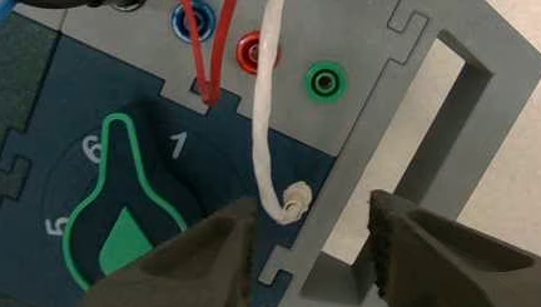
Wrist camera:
[request] Tell me how far into the scene the green knob at column 120, row 238 sits, measured from the camera.
[reply] roughly 16.8 centimeters
[request] please estimate depth for point column 140, row 115
[reply] roughly 16.6 centimeters
[request] Given point column 232, row 258 and point column 437, row 137, return the one closer to the camera.
[reply] point column 232, row 258
[request] So how far away from us is point column 233, row 252 in this picture?
[reply] roughly 10.0 centimeters
[request] Please give distance of point column 50, row 114 from the green knob at column 120, row 238.
[reply] roughly 4.9 centimeters
[request] If I'm looking through this camera, how far away is point column 287, row 103?
[reply] roughly 17.3 centimeters
